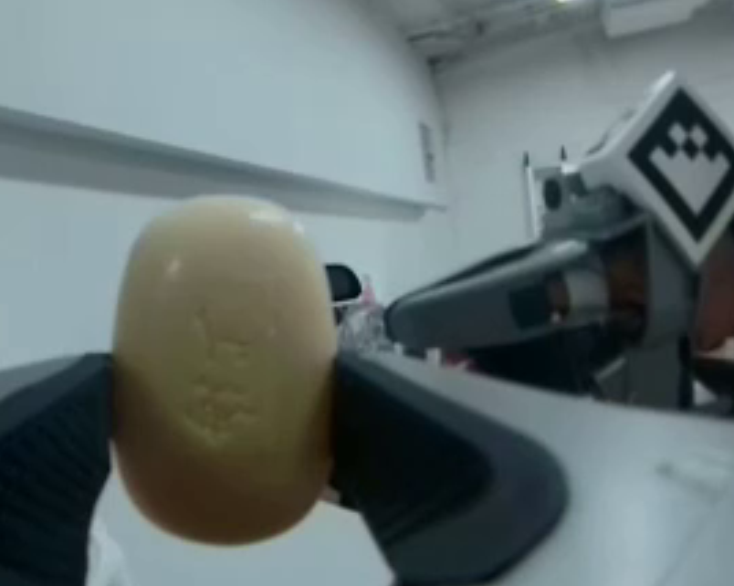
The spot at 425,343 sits 24 cm from the camera.
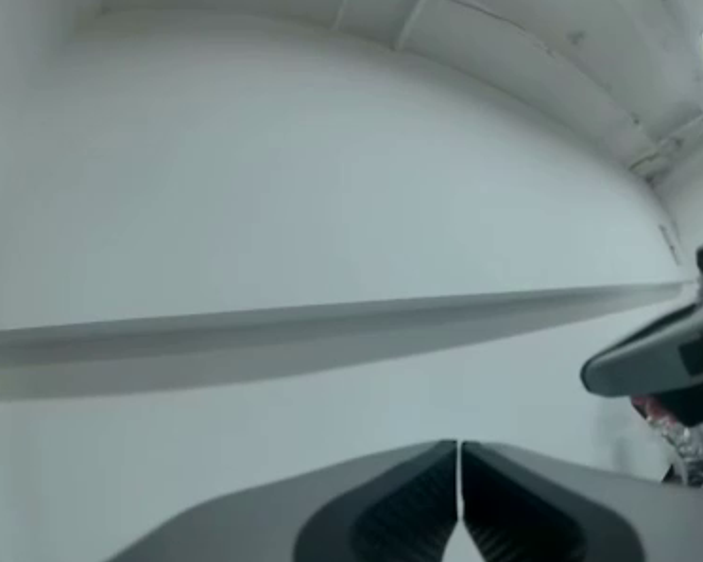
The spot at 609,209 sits 155 cm from the camera.
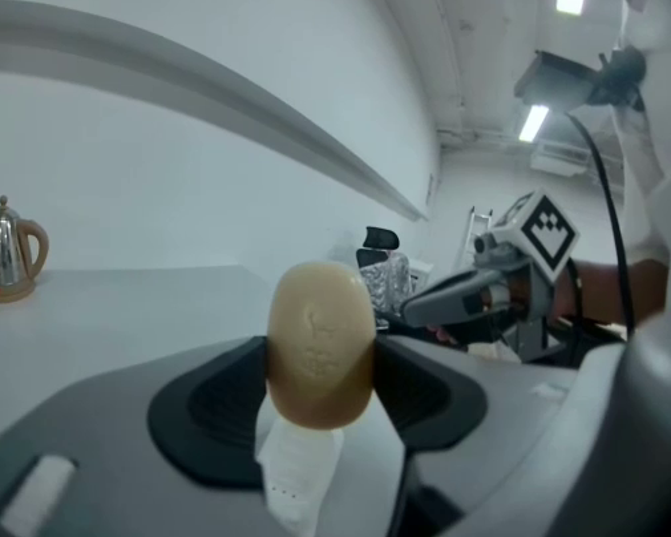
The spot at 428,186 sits 313 cm from the camera.
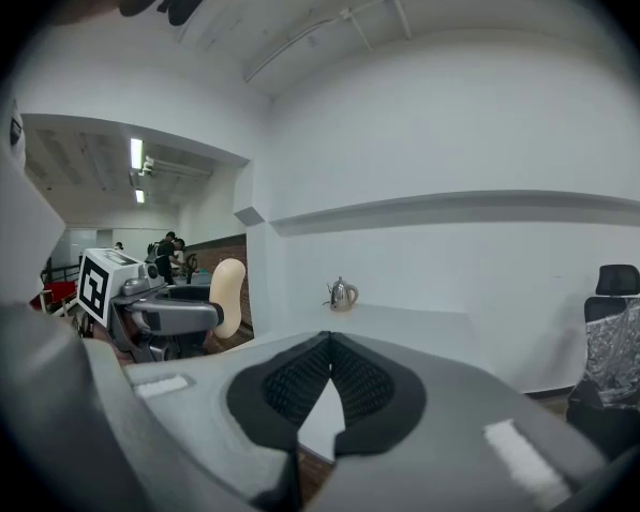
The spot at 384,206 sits 105 cm from the camera.
